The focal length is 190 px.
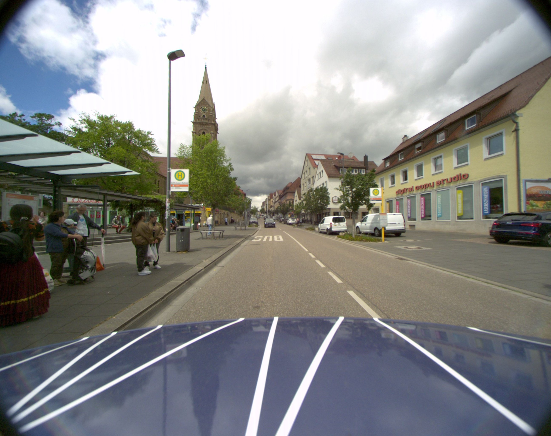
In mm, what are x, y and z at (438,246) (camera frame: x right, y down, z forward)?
(8460, 1372, 10094)

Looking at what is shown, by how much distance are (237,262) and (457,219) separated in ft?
59.7

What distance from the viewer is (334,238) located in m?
15.4

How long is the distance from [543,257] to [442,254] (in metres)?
3.01

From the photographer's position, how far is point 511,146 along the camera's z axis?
12.2 meters

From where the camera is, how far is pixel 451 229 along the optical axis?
1621cm

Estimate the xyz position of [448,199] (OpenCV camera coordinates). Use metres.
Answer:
(14.73, -1.74, 16.56)

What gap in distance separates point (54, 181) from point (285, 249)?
8.36 m

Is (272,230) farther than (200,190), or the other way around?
(272,230)

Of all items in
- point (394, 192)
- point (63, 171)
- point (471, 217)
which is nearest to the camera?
point (63, 171)

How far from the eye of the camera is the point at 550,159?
12.0m

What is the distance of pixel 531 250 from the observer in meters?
8.24

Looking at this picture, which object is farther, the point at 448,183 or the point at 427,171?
the point at 427,171

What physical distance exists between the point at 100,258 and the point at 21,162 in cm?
299

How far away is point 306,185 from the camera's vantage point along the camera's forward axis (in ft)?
168

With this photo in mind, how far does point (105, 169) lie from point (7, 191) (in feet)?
36.2

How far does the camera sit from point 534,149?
11.9 m

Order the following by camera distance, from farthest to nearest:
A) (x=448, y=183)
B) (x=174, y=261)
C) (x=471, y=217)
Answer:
1. (x=448, y=183)
2. (x=471, y=217)
3. (x=174, y=261)

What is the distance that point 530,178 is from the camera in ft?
38.9

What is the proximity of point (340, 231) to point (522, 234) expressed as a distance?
9864mm

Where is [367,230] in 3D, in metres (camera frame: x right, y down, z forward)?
(7.59, 0.82, 16.13)

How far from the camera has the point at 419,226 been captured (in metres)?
19.6

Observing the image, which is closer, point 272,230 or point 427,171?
point 427,171
